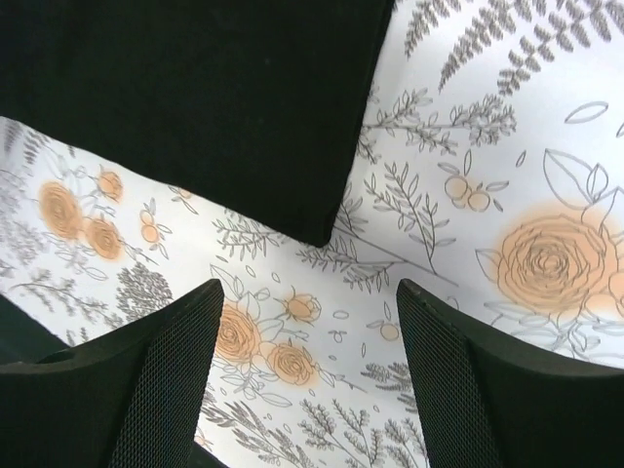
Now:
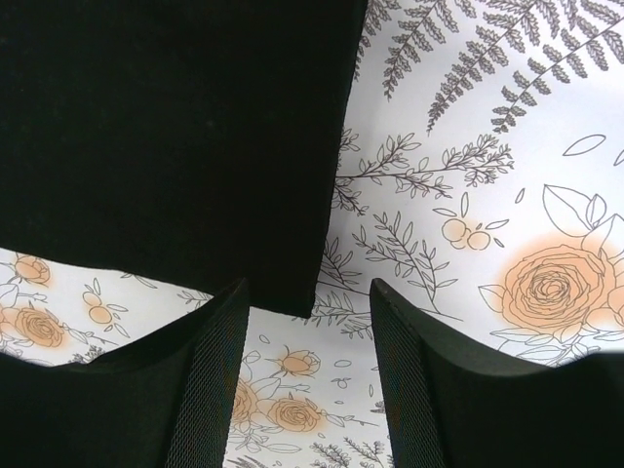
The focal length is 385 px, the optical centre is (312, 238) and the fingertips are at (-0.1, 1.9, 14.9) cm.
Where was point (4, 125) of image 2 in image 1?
[117, 50]
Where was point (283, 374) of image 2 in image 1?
[286, 317]
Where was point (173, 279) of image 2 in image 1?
[214, 195]
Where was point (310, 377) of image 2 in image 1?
[310, 325]
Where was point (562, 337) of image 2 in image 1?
[558, 321]
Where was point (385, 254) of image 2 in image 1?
[391, 205]
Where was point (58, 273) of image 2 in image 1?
[128, 190]
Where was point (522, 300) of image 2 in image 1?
[518, 272]
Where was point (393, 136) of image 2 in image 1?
[408, 91]
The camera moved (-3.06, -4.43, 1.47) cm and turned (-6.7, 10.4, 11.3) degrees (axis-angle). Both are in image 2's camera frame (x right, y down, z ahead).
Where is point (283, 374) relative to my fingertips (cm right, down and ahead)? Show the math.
In image 1: (286, 317)
Lens distortion: small
With the camera's turn undone = (286, 317) rotated by (6.7, -10.4, -11.3) degrees = (228, 283)
Parallax in y = 283 - 374 = -91 px
Pixels from centre = 283 - 238 = 45 px
Depth = (focal length * move down - pixels from centre * move ahead) / parallax = (385 * (-4.43) - 45 * 1.47) / (-91) = (-1705.55 - 66.15) / (-91) = -1771.7 / (-91) = 19.5 cm
Right of the camera = (x - centre x) * depth / focal length = (283 - 312) * 19.5 / 385 = -1.5 cm
Down from the camera = (y - centre y) * depth / focal length = (374 - 238) * 19.5 / 385 = 6.9 cm
Offset = (right, down, depth) - fingertips = (-1.5, 6.9, 19.5) - (-0.1, 1.9, 14.9) = (-1.4, 5.0, 4.6) cm
Between the fingers? no
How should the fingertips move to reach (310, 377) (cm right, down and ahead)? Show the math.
In image 1: (310, 325)
Lens distortion: small
With the camera's turn undone = (310, 325) rotated by (6.7, -10.4, -11.3) degrees = (253, 285)
Parallax in y = 285 - 377 = -92 px
Pixels from centre = 285 - 238 = 47 px
Depth = (focal length * move down - pixels from centre * move ahead) / parallax = (385 * (-4.43) - 47 * 1.47) / (-92) = (-1705.55 - 69.09) / (-92) = -1774.64 / (-92) = 19.3 cm
Right of the camera = (x - centre x) * depth / focal length = (310 - 312) * 19.3 / 385 = -0.1 cm
Down from the camera = (y - centre y) * depth / focal length = (377 - 238) * 19.3 / 385 = 7.0 cm
Offset = (right, down, depth) - fingertips = (-0.1, 7.0, 19.3) - (-0.1, 1.9, 14.9) = (0.0, 5.1, 4.4) cm
Between the fingers? no
